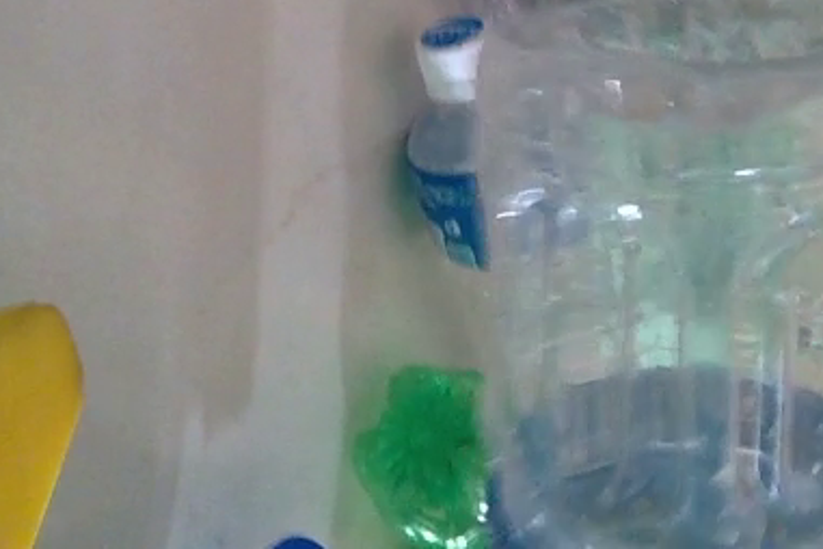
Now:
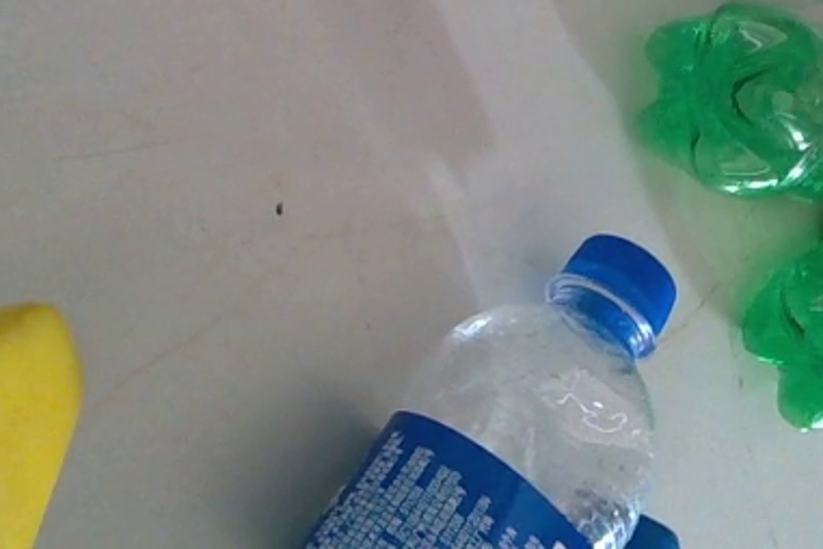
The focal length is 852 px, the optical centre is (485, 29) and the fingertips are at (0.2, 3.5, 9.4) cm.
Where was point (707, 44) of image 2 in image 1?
[443, 396]
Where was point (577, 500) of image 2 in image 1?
out of view
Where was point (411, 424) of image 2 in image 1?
out of view
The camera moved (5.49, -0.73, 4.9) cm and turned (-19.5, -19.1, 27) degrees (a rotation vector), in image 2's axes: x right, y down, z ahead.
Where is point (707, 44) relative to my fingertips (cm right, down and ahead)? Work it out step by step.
In image 1: (443, 396)
Lens distortion: small
Without the rotation = (443, 396) rotated by (19.5, 19.1, -27) degrees = (823, 19)
Parallax in x = 823 − 707 = 116 px
Pixels from centre = 823 − 485 = 338 px
Depth = (focal length × move right − pixels from centre × move ahead) / parallax = (852 × 5.49 − 338 × 4.9) / 116 = (4677.48 − 1656.2) / 116 = 3021.28 / 116 = 26.0 cm
Right of the camera = (x − centre x) × depth / focal length = (707 − 485) × 26.0 / 852 = 6.8 cm
Down from the camera = (y − centre y) × depth / focal length = (44 − 29) × 26.0 / 852 = 0.5 cm
Offset = (right, down, depth) − fingertips = (6.8, 0.5, 26.0) − (0.2, 3.5, 9.4) = (6.6, -3.0, 16.6) cm
Would closing now pinch that exact spot? no
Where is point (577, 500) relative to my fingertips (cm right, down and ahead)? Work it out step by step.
In image 1: out of view, so can't triangulate
Depth by eye ≈ 17.7 cm
Right of the camera = (x − centre x) × depth / focal length = (577 − 485) × 17.7 / 852 = 1.9 cm
Down from the camera = (y − centre y) × depth / focal length = (500 − 29) × 17.7 / 852 = 9.8 cm
Offset = (right, down, depth) − fingertips = (1.9, 9.8, 17.7) − (0.2, 3.5, 9.4) = (1.7, 6.3, 8.3) cm
Would closing now pinch that exact spot? no
